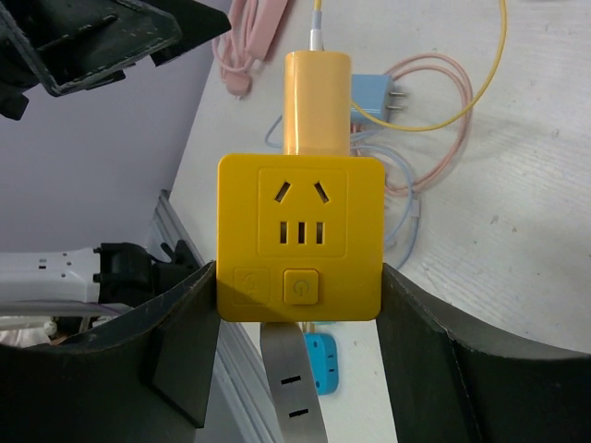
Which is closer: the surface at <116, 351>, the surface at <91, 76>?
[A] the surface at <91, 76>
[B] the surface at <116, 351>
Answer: B
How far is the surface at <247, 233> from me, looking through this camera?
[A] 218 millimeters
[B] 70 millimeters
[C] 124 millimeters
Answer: C
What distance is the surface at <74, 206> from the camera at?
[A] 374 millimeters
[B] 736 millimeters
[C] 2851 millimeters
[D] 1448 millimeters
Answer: B
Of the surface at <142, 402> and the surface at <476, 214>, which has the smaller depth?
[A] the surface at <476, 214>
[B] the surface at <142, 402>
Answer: B
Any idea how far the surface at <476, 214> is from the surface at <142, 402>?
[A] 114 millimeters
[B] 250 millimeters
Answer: B
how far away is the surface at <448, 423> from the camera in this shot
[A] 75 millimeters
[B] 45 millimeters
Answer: A
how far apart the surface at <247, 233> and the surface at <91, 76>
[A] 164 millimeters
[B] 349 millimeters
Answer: A
